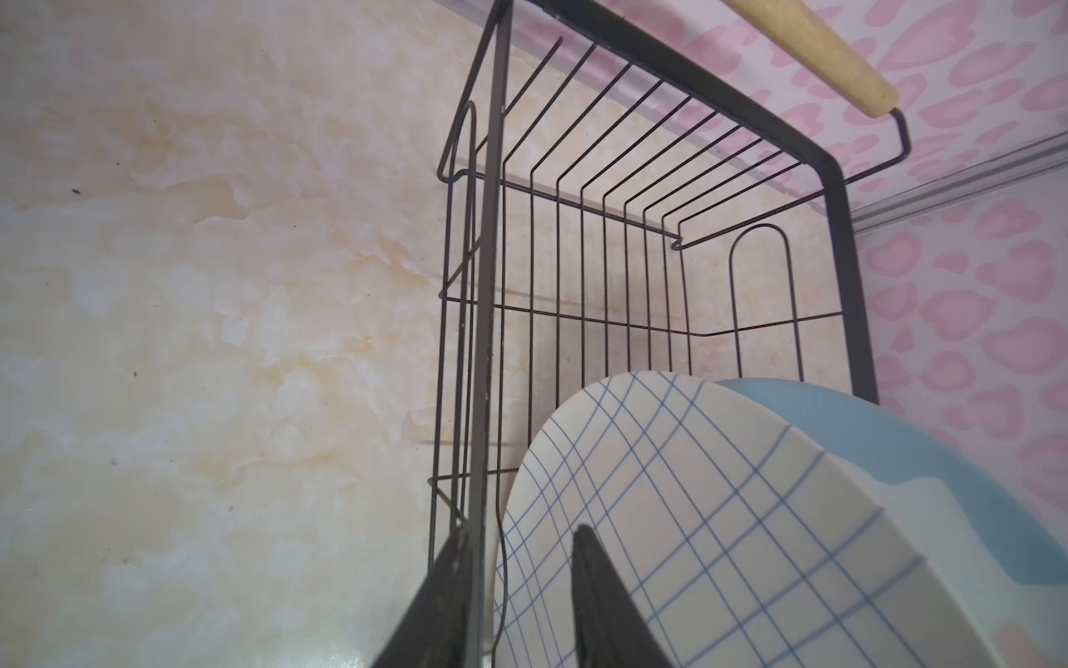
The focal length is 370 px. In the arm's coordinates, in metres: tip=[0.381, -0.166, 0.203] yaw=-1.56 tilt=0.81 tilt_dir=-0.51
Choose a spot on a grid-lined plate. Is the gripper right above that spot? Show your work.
Grid-lined plate: at (769, 569)
Spot straight below the gripper: (387, 469)
Offset right in the picture ≈ 0.094 m
Offset up in the picture ≈ -0.016 m
Picture right, in the arm's axes = (cos(yaw), sin(yaw)) = (cos(-1.56), sin(-1.56)) = (0.011, -1.000)
Picture up, in the arm's axes = (-sin(yaw), cos(yaw)) = (1.000, 0.011)
Move = offset right × picture right + offset up × picture up = 0.094 × (0.011, -1.000) + (-0.016) × (1.000, 0.011) = (-0.015, -0.094) m
Goal = tip + move = (0.381, -0.166) + (-0.015, -0.094) = (0.366, -0.260) m
Length of the move = √((-0.015)² + (-0.094)²) = 0.095 m
Lined up (within 0.02 m)? 0.095 ≥ 0.02, so no
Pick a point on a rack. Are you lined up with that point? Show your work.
Rack: at (632, 228)
Spot straight below the gripper: (387, 469)
Offset right in the picture ≈ 0.234 m
Offset up in the picture ≈ 0.219 m
Picture right, in the arm's axes = (cos(yaw), sin(yaw)) = (cos(-1.56), sin(-1.56)) = (0.011, -1.000)
Picture up, in the arm's axes = (-sin(yaw), cos(yaw)) = (1.000, 0.011)
Move = offset right × picture right + offset up × picture up = 0.234 × (0.011, -1.000) + 0.219 × (1.000, 0.011) = (0.222, -0.232) m
Goal = tip + move = (0.381, -0.166) + (0.222, -0.232) = (0.603, -0.398) m
Length of the move = √(0.222² + (-0.232)²) = 0.321 m
Lined up (within 0.02 m)? 0.321 ≥ 0.02, so no
